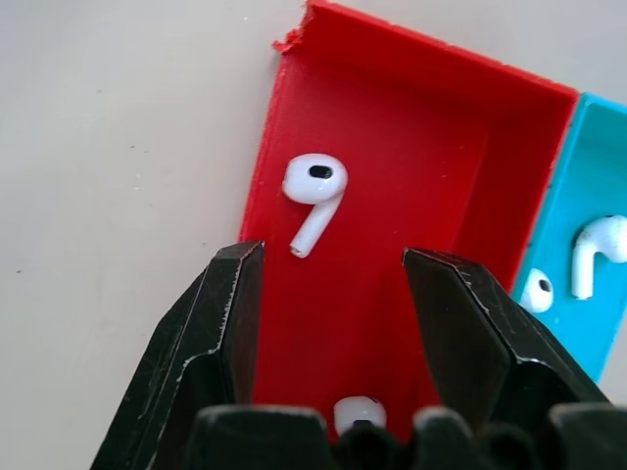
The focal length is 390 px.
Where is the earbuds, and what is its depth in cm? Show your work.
Position in the image: (315, 191)
Edge pixels: (284, 194), (333, 214)
Apparent size = √((333 − 284)² + (214 − 194)²) = 53 px
Real size ≈ 1.6 cm
Depth = focal length × real size / apparent size = 390 × 1.6 / 53 = 11.8 cm
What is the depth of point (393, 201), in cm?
12.6
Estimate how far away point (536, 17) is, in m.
0.12
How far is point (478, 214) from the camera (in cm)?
12.3
